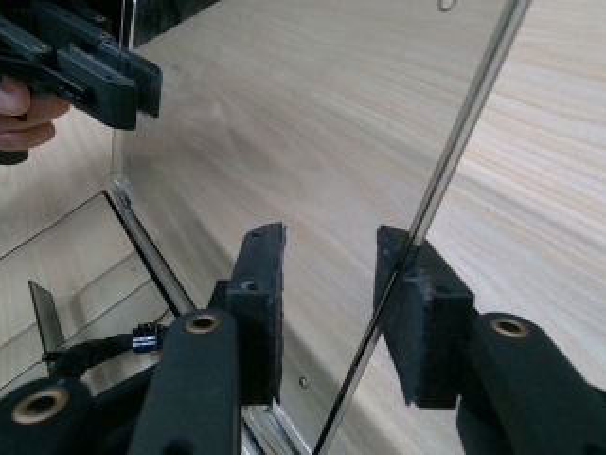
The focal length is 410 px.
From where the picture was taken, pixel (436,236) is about 19.5 centimeters away.
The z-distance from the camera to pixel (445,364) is 7.4 centimeters.
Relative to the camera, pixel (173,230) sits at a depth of 25.1 centimeters.
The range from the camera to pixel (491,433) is 6.1 centimeters.
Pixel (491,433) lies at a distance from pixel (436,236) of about 14.0 centimeters.
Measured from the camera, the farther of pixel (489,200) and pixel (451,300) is pixel (489,200).
